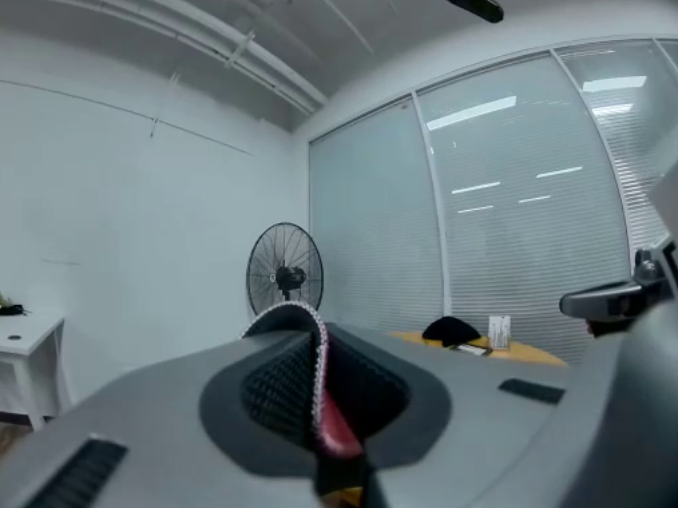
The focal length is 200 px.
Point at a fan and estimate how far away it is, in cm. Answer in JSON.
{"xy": [285, 266], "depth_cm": 134.9}
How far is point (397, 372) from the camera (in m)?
0.061
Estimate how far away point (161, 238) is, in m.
1.089
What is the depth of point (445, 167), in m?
1.055
